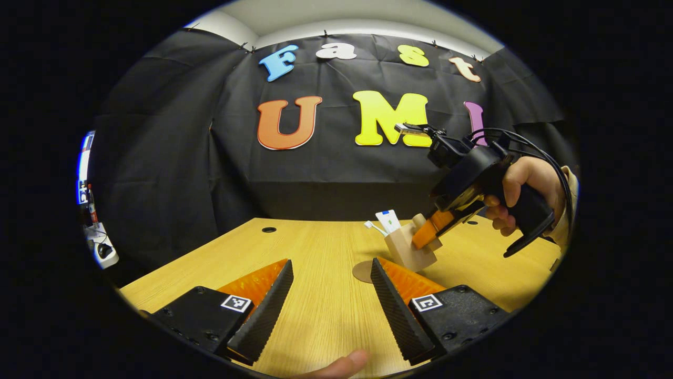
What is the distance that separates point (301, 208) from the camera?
650 mm

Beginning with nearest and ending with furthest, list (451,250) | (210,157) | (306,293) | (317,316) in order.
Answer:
(317,316)
(306,293)
(451,250)
(210,157)

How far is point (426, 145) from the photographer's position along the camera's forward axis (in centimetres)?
60.4

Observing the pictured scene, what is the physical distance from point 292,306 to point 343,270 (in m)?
0.142

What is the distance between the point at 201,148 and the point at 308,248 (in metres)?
0.625

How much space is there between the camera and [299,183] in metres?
0.630

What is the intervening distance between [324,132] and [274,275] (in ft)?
2.025

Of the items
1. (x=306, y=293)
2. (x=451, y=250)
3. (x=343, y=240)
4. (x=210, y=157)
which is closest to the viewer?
(x=306, y=293)

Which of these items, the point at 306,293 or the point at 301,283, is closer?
the point at 306,293

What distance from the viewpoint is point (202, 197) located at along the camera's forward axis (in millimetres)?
540

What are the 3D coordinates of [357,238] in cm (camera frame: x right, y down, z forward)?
(7.4, 15.5, 48.2)

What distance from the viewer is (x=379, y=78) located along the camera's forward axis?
1.950ft

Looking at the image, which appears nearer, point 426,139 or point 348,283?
point 348,283

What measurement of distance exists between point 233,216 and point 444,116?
1.076 m

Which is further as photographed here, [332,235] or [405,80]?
[405,80]

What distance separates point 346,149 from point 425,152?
1.091ft

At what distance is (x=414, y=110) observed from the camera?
0.591m

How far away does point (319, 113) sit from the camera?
2.049 ft

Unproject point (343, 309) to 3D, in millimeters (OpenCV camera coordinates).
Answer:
(14, 190, 186)

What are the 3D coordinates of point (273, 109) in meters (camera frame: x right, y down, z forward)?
(-0.259, -0.414, 0.618)

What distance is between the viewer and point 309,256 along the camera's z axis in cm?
36.2

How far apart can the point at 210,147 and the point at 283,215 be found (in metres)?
0.480

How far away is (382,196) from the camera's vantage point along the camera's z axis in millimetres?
636
